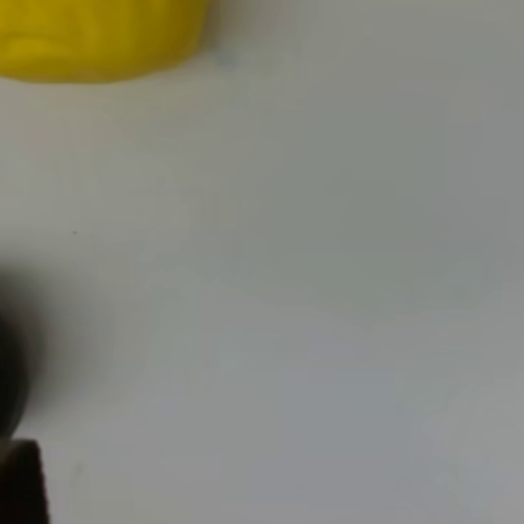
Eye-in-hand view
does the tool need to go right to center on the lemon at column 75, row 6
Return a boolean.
false
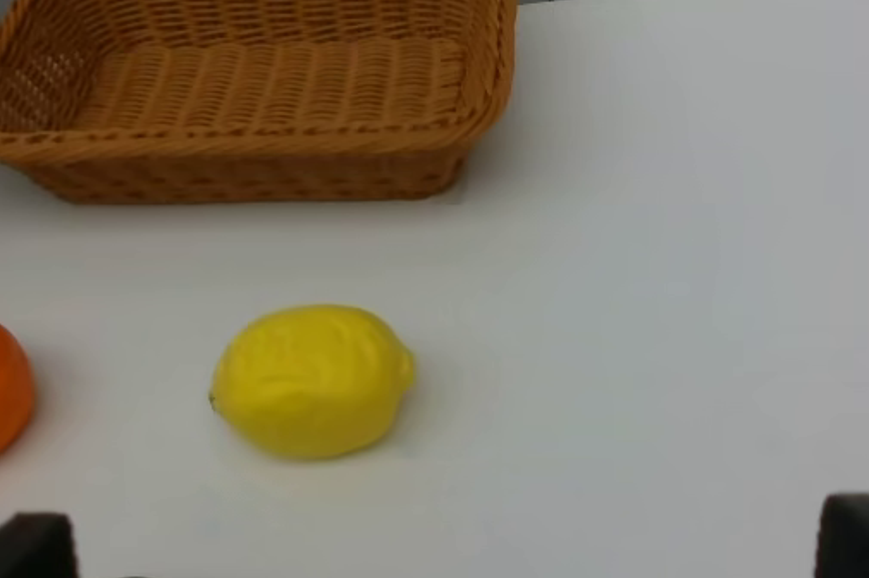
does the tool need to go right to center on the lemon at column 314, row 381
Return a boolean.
false
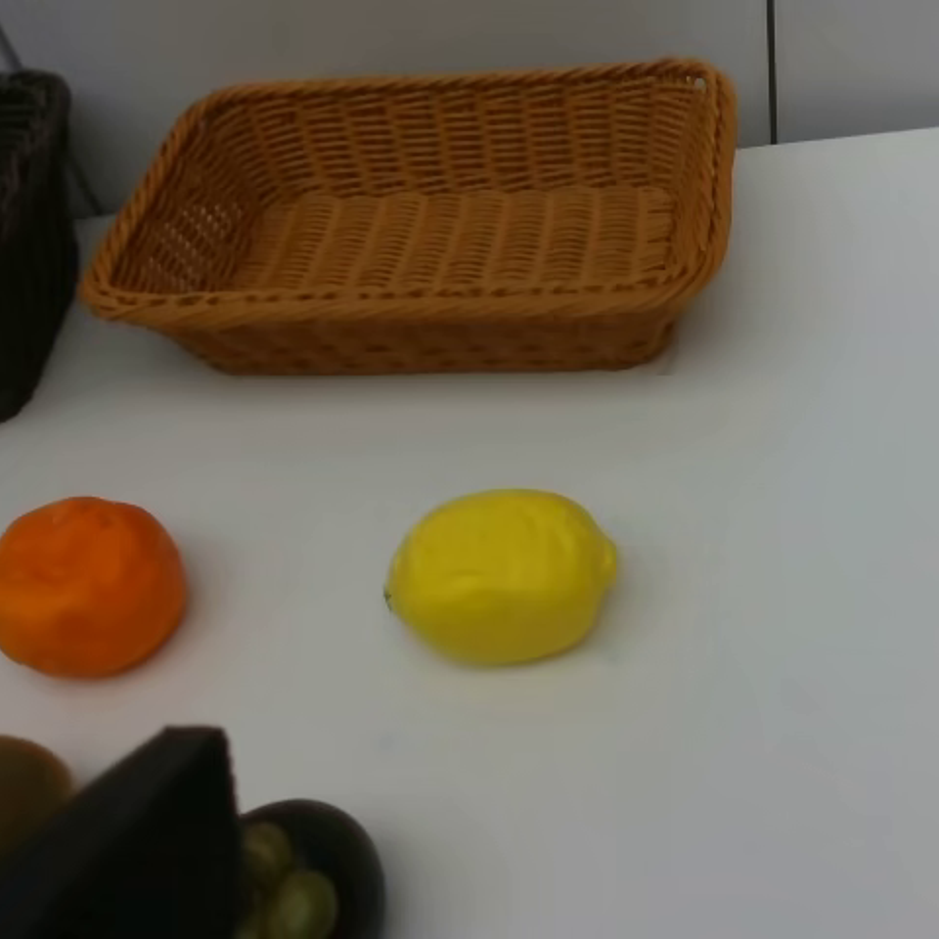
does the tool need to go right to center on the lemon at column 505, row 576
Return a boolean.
false
